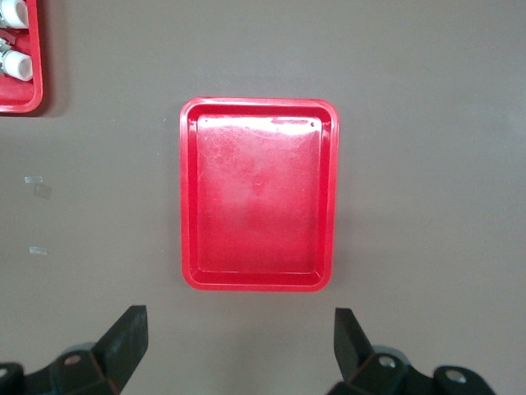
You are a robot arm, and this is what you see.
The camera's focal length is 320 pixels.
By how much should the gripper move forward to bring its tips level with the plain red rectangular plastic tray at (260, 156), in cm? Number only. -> 41.0
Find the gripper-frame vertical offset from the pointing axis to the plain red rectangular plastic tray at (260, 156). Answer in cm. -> up by 8.7
